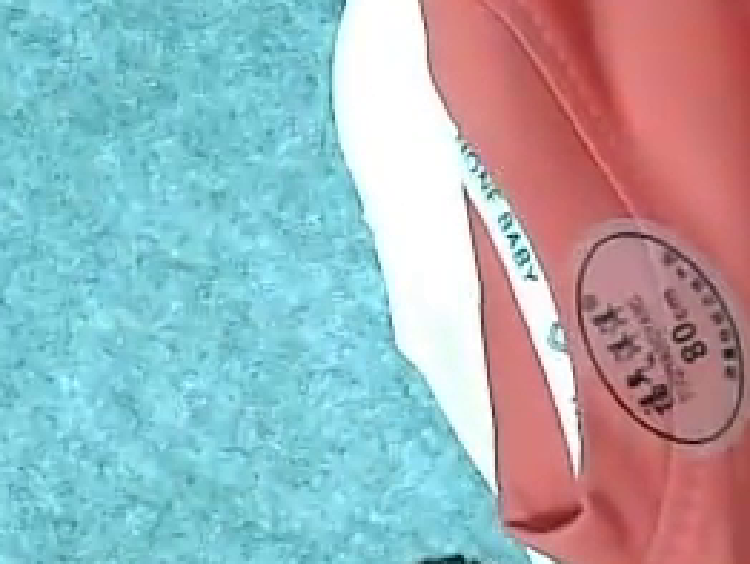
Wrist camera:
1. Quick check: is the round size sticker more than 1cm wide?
yes
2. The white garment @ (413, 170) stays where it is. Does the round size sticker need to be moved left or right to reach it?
left
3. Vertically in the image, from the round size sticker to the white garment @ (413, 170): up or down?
up
